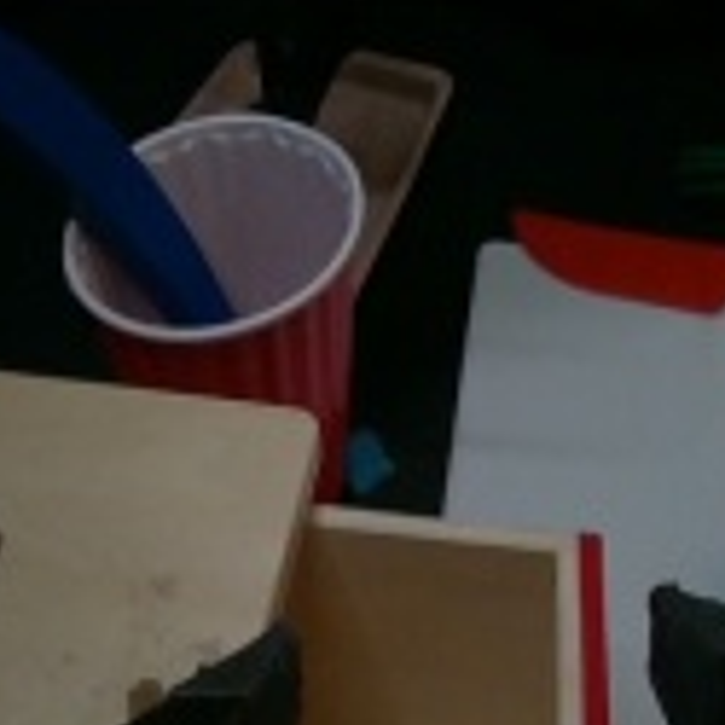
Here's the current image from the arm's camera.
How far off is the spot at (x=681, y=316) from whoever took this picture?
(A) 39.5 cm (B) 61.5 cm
A
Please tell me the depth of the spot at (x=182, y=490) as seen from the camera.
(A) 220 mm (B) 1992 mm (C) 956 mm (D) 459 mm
A
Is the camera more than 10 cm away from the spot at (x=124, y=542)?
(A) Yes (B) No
A
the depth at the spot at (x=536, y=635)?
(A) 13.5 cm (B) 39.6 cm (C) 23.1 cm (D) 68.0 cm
C
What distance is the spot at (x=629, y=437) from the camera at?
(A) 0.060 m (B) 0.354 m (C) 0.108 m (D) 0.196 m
B
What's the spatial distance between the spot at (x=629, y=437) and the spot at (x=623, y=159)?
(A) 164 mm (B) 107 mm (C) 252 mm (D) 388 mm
A
